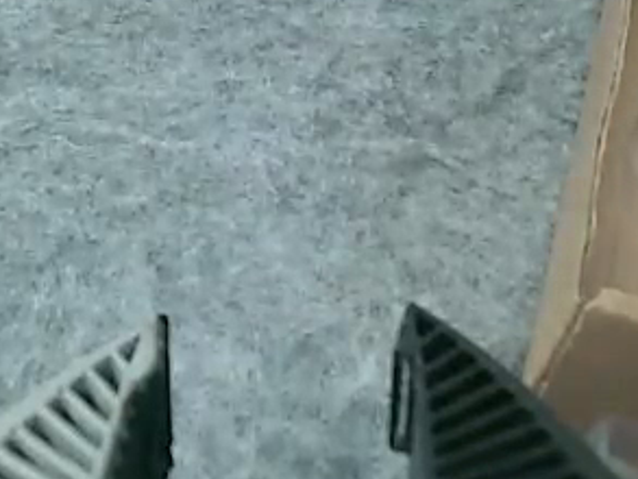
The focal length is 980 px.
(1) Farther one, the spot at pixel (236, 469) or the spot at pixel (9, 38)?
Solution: the spot at pixel (9, 38)
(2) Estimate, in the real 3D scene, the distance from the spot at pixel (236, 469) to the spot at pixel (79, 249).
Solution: roughly 7 centimeters
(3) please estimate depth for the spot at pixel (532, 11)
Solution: roughly 30 centimeters
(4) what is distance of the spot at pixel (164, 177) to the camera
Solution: roughly 26 centimeters
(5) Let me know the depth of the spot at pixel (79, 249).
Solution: roughly 25 centimeters
